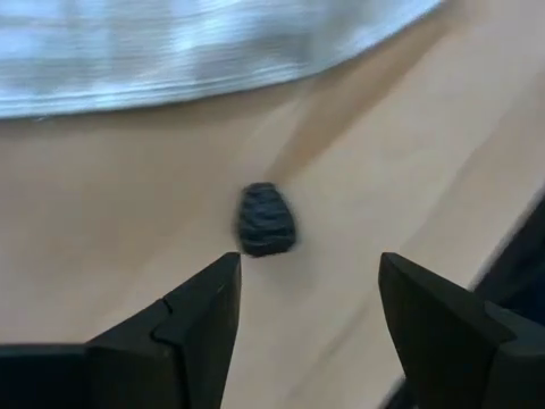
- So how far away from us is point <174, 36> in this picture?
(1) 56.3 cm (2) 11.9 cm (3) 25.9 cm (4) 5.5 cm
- (2) 11.9 cm
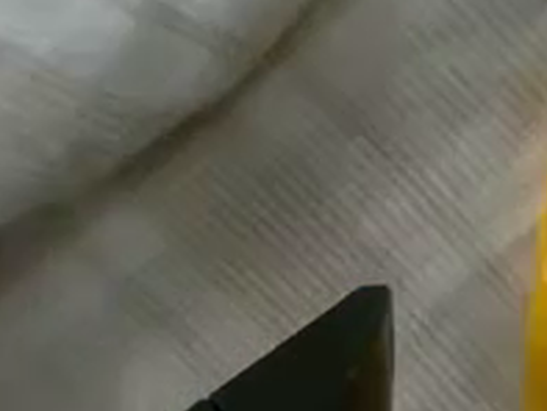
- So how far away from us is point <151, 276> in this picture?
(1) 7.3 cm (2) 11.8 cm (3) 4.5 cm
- (2) 11.8 cm
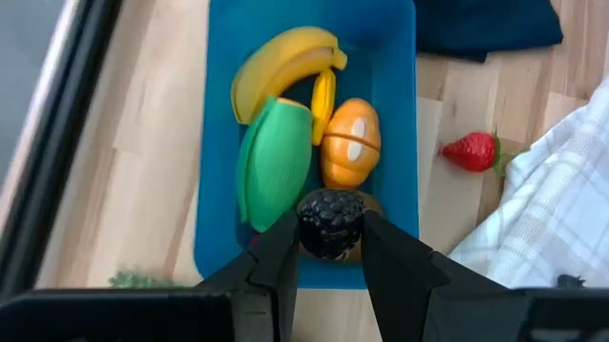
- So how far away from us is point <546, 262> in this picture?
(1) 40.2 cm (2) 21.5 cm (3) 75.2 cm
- (2) 21.5 cm
